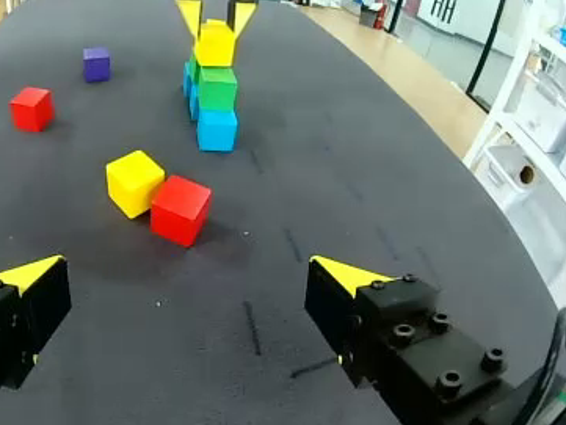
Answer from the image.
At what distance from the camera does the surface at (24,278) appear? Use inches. I'd say 2.7 inches.
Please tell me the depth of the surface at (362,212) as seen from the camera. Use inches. 11.3 inches.
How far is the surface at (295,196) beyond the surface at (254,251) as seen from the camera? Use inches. About 1.9 inches.
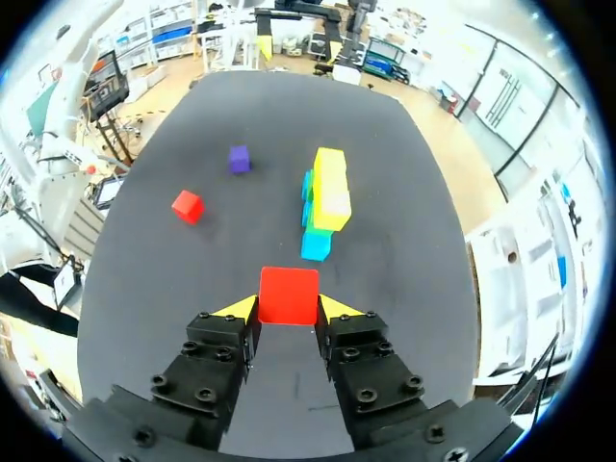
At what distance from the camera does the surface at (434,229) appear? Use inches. I'd say 12.2 inches.
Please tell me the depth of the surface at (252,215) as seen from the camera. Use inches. 10.9 inches.
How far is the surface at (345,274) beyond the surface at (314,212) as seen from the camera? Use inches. About 1.7 inches.
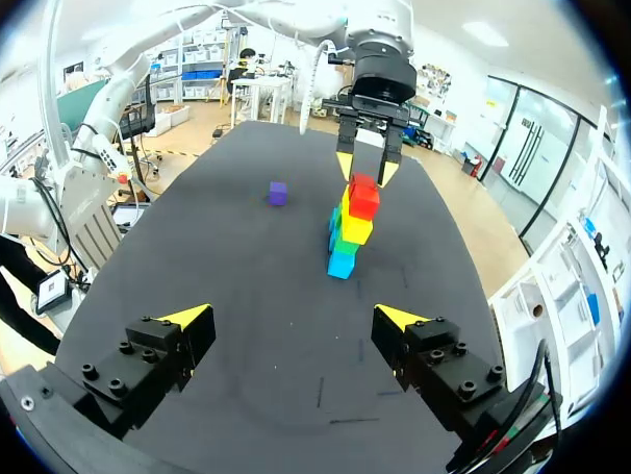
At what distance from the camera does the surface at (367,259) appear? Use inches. I'd say 13.7 inches.
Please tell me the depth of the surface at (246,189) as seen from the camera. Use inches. 16.2 inches.
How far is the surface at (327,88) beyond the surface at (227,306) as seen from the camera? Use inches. About 126.1 inches.
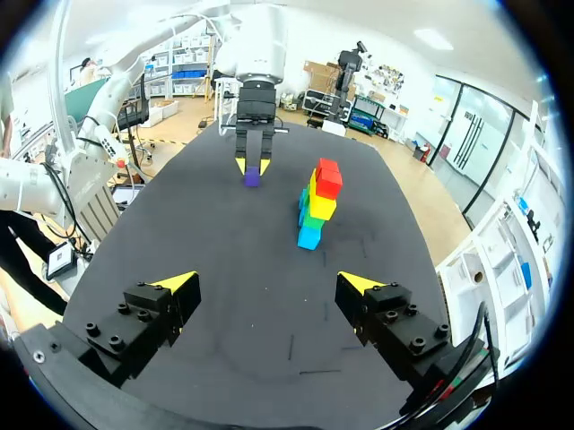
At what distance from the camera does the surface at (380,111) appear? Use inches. I'd say 138.3 inches.
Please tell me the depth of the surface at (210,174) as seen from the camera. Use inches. 16.0 inches.
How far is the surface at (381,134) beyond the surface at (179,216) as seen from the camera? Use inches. About 131.2 inches.
